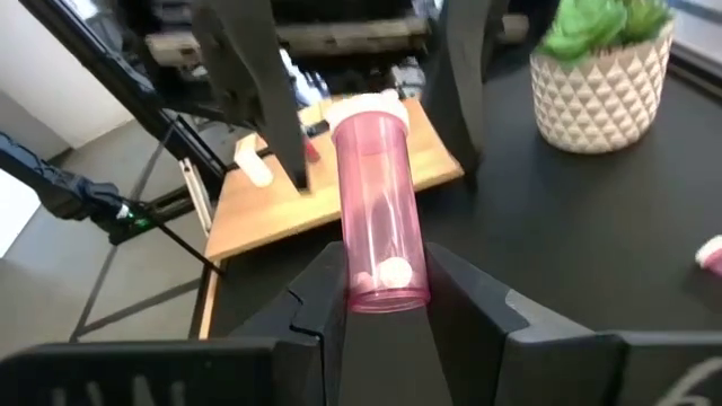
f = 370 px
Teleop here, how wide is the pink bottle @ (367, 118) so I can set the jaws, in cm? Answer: 2.1 centimetres.
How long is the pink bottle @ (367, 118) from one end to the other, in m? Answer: 0.064 metres.
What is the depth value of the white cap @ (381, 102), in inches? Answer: 4.5 inches.
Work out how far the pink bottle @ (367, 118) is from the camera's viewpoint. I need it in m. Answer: 0.112 metres.
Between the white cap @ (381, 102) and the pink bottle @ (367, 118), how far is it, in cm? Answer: 0.8 centimetres.
